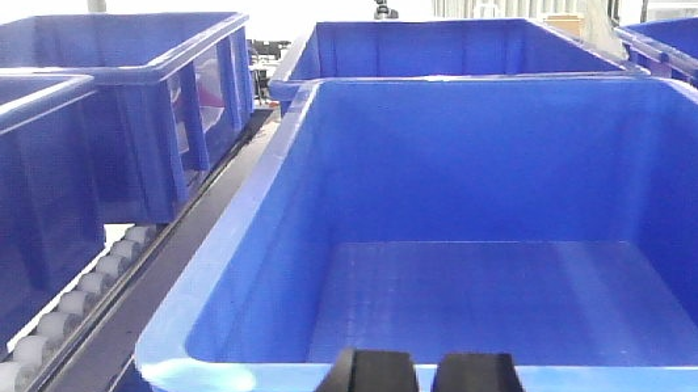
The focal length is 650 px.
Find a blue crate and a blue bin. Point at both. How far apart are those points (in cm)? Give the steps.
Blue crate: pixel (50, 222), depth ≈ 55.5 cm
Blue bin: pixel (171, 109), depth ≈ 68.7 cm
Difference in the image plane ≈ 13.7 cm
Depth difference = 68.7 - 55.5 = 13.2 cm
Straight-line distance = sqrt(difference in the image plane^2 + depth difference^2) = sqrt(13.7^2 + 13.2^2) = 19.0 cm
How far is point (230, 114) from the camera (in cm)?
94.7
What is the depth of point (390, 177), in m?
0.61
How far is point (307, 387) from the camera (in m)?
0.19
